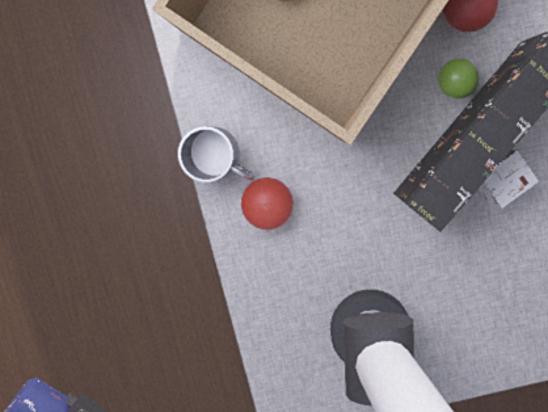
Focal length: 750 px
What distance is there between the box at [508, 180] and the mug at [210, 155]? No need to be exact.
45 centimeters

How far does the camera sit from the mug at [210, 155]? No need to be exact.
119 centimeters

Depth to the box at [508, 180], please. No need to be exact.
109 centimeters

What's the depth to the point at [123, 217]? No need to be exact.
188 centimeters

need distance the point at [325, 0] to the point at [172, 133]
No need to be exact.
78 centimeters

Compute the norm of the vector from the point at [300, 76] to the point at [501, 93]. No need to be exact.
32 centimeters

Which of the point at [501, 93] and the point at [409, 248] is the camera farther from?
the point at [409, 248]

